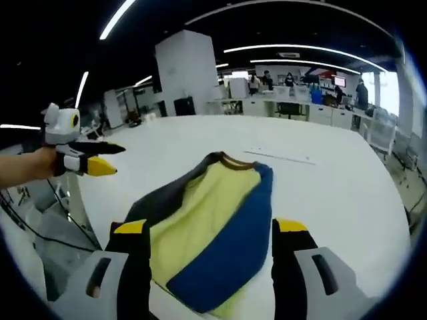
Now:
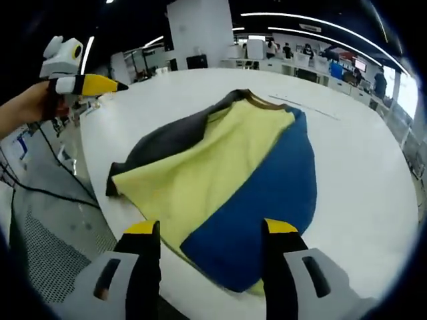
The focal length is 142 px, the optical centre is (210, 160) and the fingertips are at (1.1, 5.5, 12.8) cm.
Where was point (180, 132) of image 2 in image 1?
[162, 201]
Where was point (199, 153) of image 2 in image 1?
[177, 221]
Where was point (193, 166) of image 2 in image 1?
[173, 231]
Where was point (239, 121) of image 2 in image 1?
[211, 187]
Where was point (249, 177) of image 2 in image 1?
[214, 238]
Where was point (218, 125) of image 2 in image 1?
[195, 191]
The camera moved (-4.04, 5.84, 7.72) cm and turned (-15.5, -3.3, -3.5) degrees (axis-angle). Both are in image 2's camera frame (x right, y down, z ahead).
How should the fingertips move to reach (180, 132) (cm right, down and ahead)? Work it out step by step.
Same point in image 1: (162, 201)
Lens distortion: too large to triangulate
Depth by eye: about 27.3 cm
Right of the camera: about -6.0 cm
Down from the camera: about -5.6 cm
Offset = (right, down, depth) - fingertips = (-6.0, -5.6, 27.3) - (1.1, 5.5, 12.8) = (-7.1, -11.1, 14.5) cm
Between the fingers? no
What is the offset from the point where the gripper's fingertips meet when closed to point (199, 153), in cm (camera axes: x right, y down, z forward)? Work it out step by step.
Same point in image 1: (177, 221)
Lens distortion: too large to triangulate
Depth by eye: about 23.4 cm
Right of the camera = (x - centre x) * depth / focal length = (199 - 210) * 23.4 / 142 = -1.8 cm
Down from the camera = (y - centre y) * depth / focal length = (153 - 160) * 23.4 / 142 = -1.2 cm
Offset = (right, down, depth) - fingertips = (-1.8, -1.2, 23.4) - (1.1, 5.5, 12.8) = (-2.9, -6.7, 10.6) cm
Between the fingers? no
